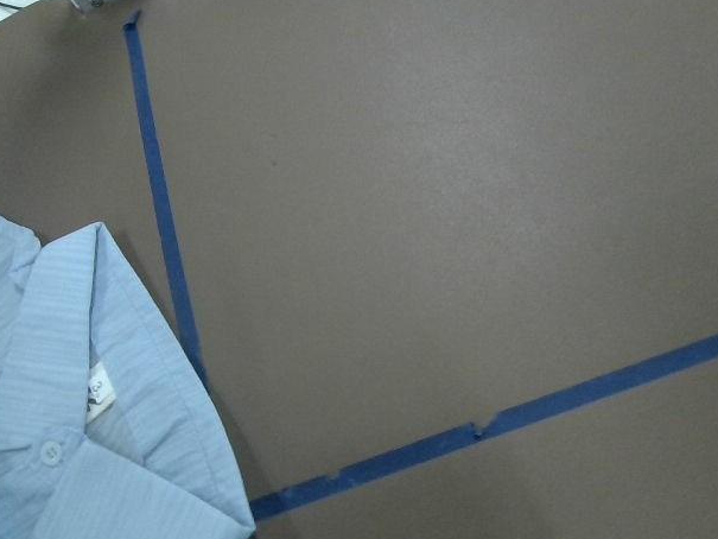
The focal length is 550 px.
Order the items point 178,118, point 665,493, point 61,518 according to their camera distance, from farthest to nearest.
point 178,118
point 61,518
point 665,493

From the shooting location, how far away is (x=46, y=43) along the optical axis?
413 millimetres

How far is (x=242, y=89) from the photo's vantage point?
1.200 feet

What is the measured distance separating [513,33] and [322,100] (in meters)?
0.128

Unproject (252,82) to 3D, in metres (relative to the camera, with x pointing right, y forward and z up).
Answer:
(-0.071, 0.367, 0.125)

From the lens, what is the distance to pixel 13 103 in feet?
1.298

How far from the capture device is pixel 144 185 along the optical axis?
348mm

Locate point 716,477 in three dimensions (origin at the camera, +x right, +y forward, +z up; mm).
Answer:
(156, 236, -91)

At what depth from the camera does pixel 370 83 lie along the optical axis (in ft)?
1.149

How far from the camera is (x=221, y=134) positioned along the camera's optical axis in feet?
1.162

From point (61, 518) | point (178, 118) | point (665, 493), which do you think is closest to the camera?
point (665, 493)

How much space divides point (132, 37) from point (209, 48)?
0.064 meters

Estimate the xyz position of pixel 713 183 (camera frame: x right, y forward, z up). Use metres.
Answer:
(0.188, 0.288, 0.046)

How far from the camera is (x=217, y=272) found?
1.038 feet

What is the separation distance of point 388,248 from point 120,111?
0.215m

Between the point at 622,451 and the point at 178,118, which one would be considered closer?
the point at 622,451

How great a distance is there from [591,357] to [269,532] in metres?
0.174

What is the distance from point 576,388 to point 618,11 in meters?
0.241

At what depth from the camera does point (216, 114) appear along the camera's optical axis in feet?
1.184

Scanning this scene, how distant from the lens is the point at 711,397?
248 millimetres

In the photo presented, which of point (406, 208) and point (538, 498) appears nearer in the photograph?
point (538, 498)

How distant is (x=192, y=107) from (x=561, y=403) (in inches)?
11.39
